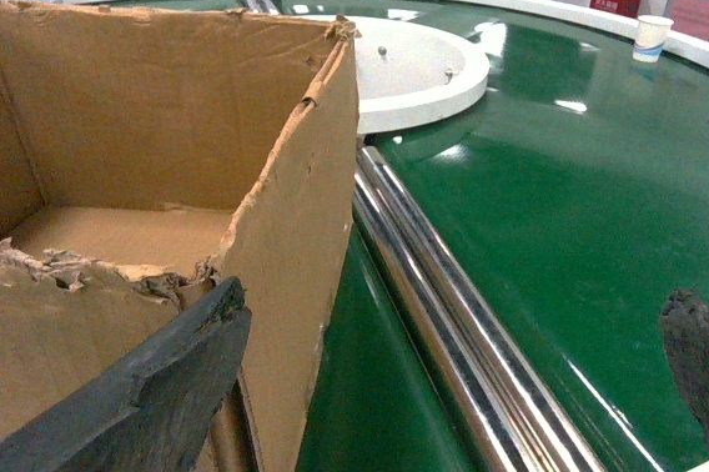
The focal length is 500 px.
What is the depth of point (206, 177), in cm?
47.2
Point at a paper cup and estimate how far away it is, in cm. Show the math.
Position in the image: (650, 35)
Opposite edges: (648, 61), (655, 17)
Size in pixels = √((655 − 648)² + (61 − 17)²) = 45 px
True size ≈ 9.9 cm
Distance from the camera = focal length × true size ÷ size in pixels = 500 × 9.9 ÷ 45 = 110.0 cm
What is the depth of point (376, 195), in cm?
56.4
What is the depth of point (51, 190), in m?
0.483
